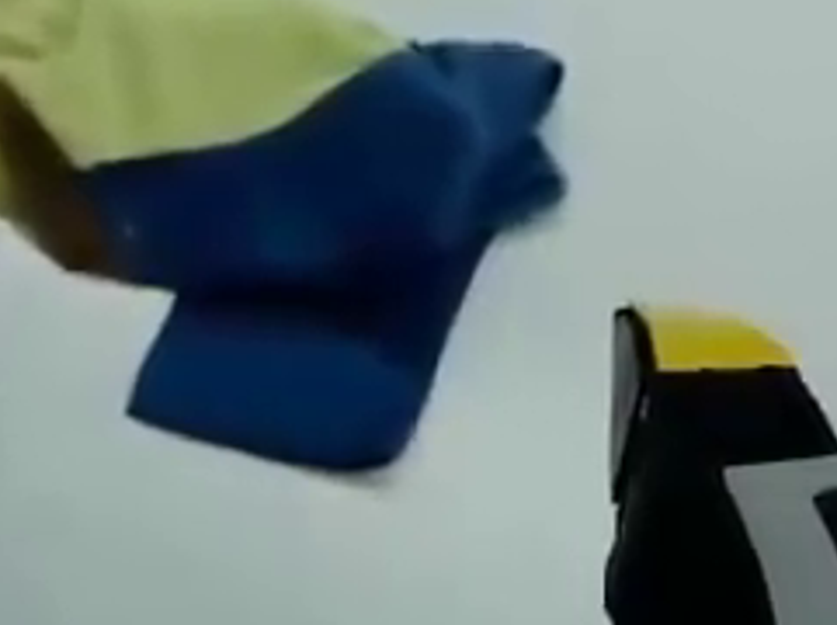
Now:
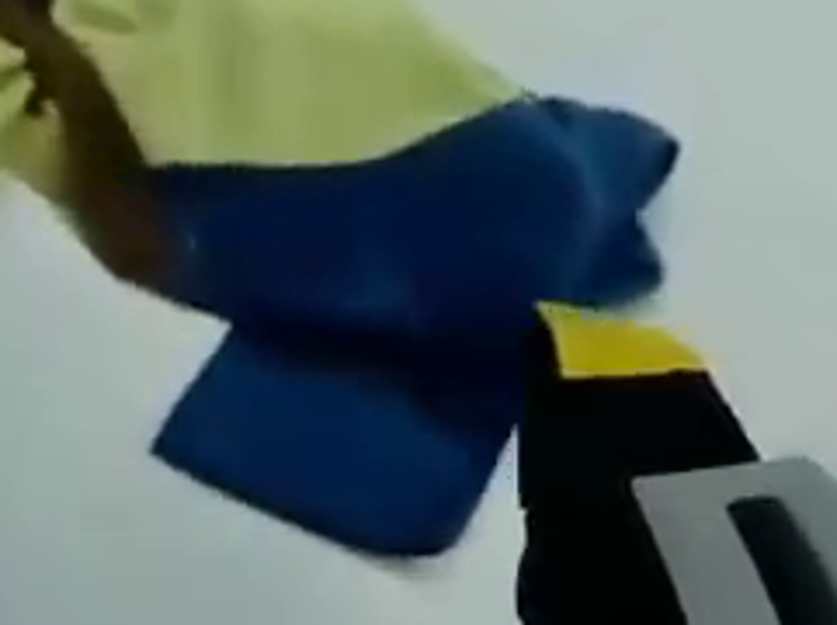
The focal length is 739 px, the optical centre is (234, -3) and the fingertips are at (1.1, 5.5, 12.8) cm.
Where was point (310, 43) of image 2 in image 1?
[197, 36]
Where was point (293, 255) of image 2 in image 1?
[217, 224]
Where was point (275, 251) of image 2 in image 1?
[201, 223]
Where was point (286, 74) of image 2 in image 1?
[180, 67]
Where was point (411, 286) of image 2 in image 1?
[324, 234]
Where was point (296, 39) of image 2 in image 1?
[184, 35]
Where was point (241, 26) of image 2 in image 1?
[134, 32]
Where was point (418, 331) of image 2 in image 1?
[336, 271]
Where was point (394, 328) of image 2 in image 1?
[314, 273]
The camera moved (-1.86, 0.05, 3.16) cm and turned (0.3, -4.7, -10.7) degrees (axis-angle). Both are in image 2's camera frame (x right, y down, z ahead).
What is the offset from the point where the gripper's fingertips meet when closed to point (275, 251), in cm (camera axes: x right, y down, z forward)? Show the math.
Match in image 1: (201, 223)
Lens distortion: too large to triangulate
Estimated depth ≈ 21.5 cm
Right of the camera ≈ 1.3 cm
Down from the camera ≈ 7.7 cm
Offset = (right, down, depth) − fingertips = (1.3, 7.7, 21.5) − (1.1, 5.5, 12.8) = (0.2, 2.2, 8.7) cm
Between the fingers? no
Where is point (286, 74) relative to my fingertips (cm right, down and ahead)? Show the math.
Match in image 1: (180, 67)
Lens distortion: small
With the camera's turn undone = (180, 67) rotated by (-0.3, 4.7, 10.7) degrees = (228, 65)
Disparity in x = 228 − 286 = -58 px
Pixels from centre = 228 − 234 = -6 px
Depth = (focal length × move right − pixels from centre × move ahead) ÷ disparity = (739 × (-1.86) − (-6) × 3.16) ÷ (-58) = (-1374.54 − (-18.96)) ÷ (-58) = -1355.58 ÷ (-58) = 23.4 cm
Right of the camera = (x − centre x) × depth ÷ focal length = (286 − 234) × 23.4 ÷ 739 = 1.6 cm
Down from the camera = (y − centre y) × depth ÷ focal length = (74 − (-3)) × 23.4 ÷ 739 = 2.4 cm
Offset = (right, down, depth) − fingertips = (1.6, 2.4, 23.4) − (1.1, 5.5, 12.8) = (0.5, -3.1, 10.6) cm
Between the fingers? no
